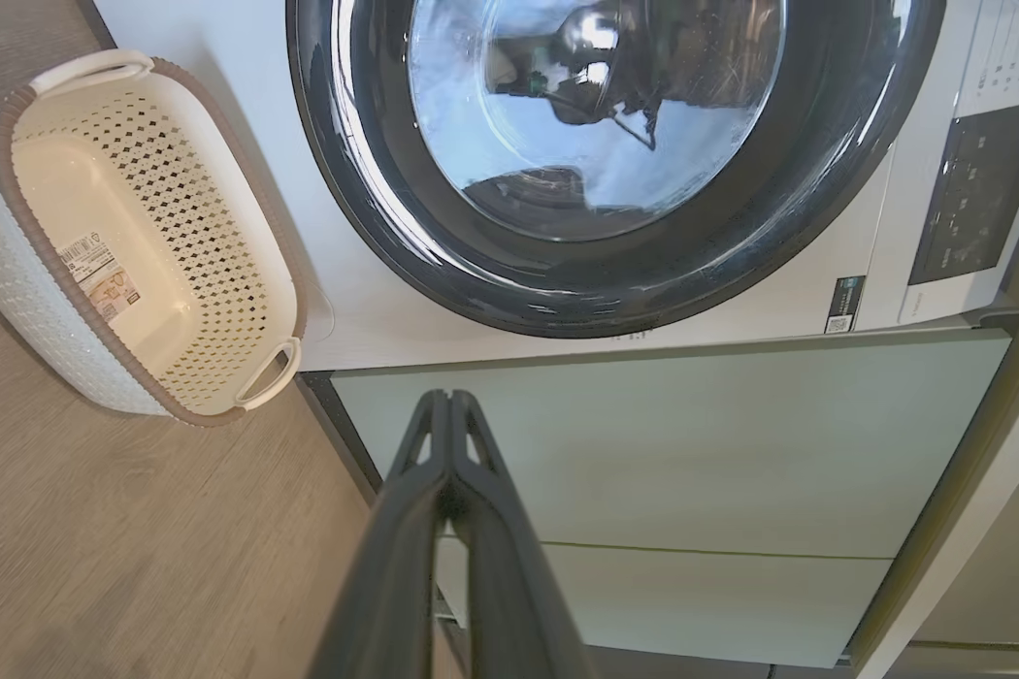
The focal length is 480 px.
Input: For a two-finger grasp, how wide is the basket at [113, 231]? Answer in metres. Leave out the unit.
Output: 0.24
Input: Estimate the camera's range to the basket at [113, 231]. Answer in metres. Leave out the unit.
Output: 0.48
